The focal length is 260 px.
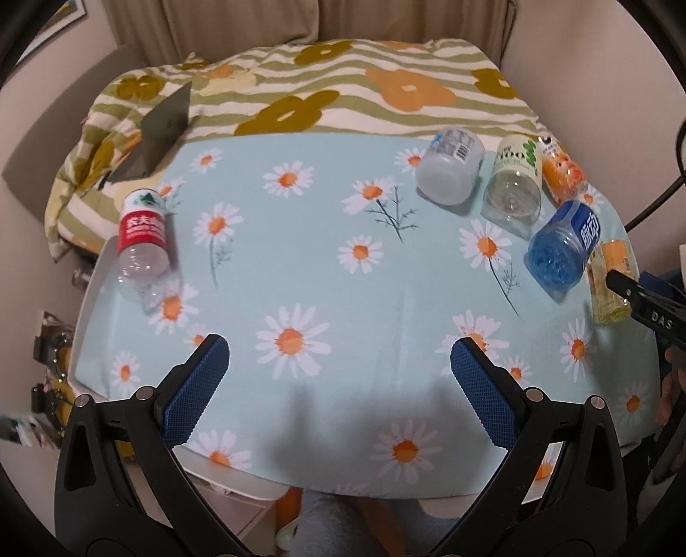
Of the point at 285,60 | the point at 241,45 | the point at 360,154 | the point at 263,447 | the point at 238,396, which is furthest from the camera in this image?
the point at 241,45

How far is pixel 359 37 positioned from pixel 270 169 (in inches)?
50.07

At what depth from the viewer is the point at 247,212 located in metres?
0.273

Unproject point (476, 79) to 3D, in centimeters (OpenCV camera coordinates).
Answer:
(50.4, -68.2, 71.5)

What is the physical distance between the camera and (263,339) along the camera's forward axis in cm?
21.1

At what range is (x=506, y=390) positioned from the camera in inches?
2.67

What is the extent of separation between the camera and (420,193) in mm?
270

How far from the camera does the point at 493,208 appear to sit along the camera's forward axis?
24.3cm

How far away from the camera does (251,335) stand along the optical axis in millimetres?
213

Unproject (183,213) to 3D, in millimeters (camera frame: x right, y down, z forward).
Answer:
(-196, -61, 282)

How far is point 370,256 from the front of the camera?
240mm

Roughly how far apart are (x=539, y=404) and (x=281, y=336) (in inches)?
7.57

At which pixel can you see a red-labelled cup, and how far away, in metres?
(144, 232), 0.210 metres

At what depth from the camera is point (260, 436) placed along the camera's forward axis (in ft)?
0.563

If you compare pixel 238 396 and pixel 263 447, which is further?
pixel 238 396

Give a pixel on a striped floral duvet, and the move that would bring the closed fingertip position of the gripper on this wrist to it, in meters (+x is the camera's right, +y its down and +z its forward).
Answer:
(343, 86), offset (0.006, -0.547, 0.515)

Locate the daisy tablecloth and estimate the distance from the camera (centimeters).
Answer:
(326, 274), 23.5 centimeters

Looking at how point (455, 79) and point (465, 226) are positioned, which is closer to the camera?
point (465, 226)

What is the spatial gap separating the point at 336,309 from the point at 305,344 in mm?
39

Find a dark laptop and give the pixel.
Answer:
(159,129)

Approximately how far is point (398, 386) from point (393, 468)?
0.231 ft
